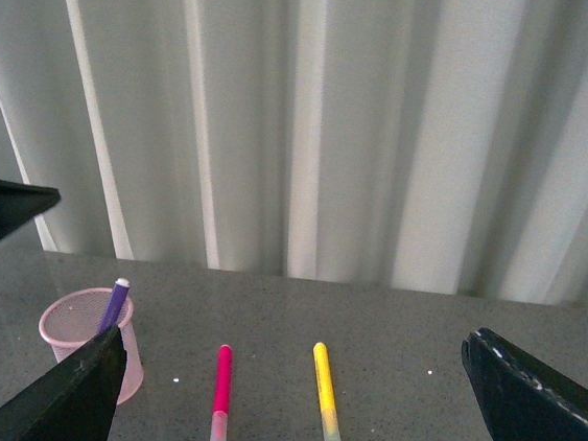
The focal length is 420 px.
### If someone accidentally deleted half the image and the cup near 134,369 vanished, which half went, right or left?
left

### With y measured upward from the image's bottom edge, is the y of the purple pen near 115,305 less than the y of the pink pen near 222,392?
no

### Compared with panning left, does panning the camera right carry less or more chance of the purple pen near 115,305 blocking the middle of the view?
less

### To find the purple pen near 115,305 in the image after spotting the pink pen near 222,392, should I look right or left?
left

